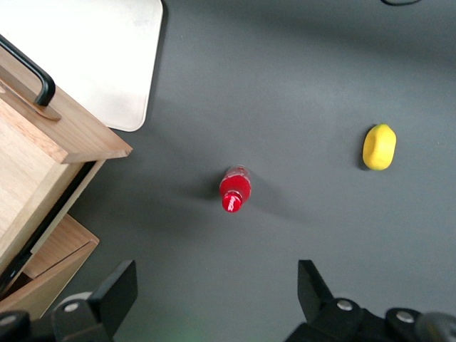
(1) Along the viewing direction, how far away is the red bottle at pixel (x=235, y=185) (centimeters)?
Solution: Approx. 42.5 centimeters.
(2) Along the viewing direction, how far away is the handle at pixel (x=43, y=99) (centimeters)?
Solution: Approx. 29.4 centimeters.
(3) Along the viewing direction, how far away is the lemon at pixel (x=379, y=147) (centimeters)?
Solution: Approx. 49.9 centimeters.
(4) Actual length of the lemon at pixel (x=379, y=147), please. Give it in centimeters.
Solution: Approx. 8.8 centimeters.
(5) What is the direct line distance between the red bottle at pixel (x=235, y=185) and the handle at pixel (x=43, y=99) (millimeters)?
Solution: Approx. 266 millimeters.
